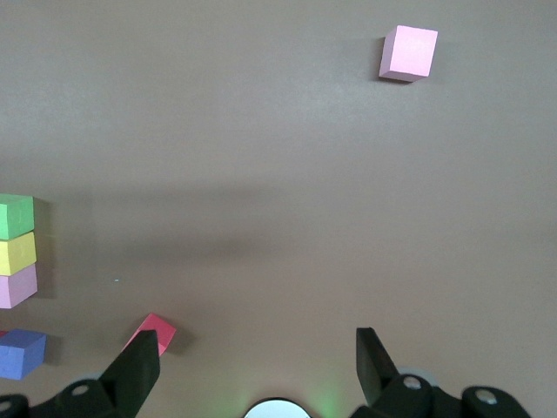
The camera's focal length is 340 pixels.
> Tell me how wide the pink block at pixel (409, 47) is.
7.1 cm or so.
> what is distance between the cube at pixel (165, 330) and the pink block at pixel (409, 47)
Straight line: 62.4 cm.
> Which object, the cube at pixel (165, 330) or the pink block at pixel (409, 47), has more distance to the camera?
Farther: the cube
